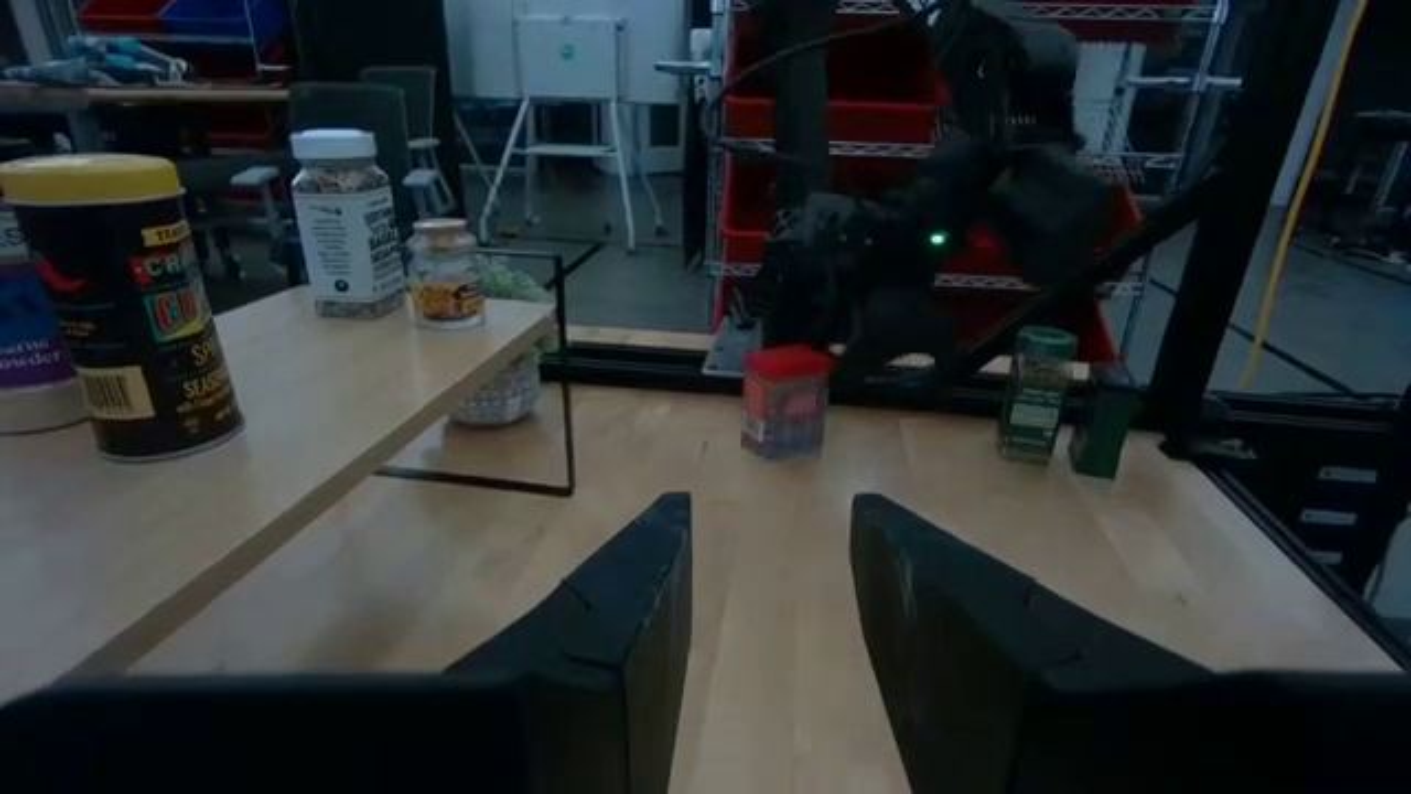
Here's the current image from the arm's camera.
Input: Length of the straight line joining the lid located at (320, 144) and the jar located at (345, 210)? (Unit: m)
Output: 0.038 meters
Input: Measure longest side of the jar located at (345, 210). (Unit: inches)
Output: 4.3 inches
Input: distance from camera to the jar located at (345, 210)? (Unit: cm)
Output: 41.1 centimeters
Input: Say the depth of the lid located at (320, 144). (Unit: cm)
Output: 40.4 centimeters
